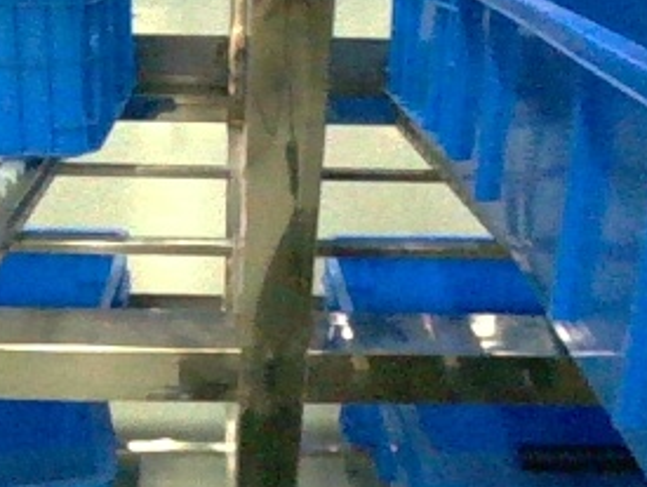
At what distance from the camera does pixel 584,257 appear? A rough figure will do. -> 48 cm
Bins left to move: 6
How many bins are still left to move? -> 6 bins
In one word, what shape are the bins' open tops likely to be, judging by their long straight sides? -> Rectangular
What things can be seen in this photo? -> Blue plastic bins and a shiny metal rack with an upright post and horizontal bars, with a pale surface behind.
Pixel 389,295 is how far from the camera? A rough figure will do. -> 129 cm
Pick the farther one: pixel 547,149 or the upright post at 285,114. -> Pixel 547,149
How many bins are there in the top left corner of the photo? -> There is one bin in the top left corner.
